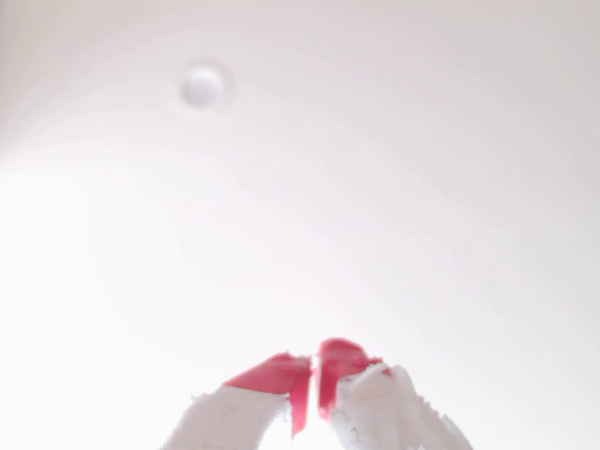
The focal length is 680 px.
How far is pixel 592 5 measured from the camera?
84.2cm

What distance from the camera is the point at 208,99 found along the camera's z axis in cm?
85.0

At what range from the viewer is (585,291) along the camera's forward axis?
2.588 ft

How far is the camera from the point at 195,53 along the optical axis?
860mm

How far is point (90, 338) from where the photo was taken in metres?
0.818

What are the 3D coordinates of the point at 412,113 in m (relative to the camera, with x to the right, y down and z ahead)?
(0.143, -0.141, 0.833)

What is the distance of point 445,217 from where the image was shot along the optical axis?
81.3cm

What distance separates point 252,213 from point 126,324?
211 mm

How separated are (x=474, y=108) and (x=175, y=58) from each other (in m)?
0.399

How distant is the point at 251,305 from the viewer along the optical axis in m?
0.811

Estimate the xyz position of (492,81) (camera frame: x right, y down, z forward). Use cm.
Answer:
(25.5, -18.8, 83.3)

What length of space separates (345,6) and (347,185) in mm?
246

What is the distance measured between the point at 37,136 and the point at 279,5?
0.375 metres

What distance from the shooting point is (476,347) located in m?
0.787

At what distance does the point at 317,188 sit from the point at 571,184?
0.335m

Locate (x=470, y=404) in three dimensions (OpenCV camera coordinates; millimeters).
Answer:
(213, 220, 777)

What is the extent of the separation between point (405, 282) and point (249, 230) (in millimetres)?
200

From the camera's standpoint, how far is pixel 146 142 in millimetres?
848
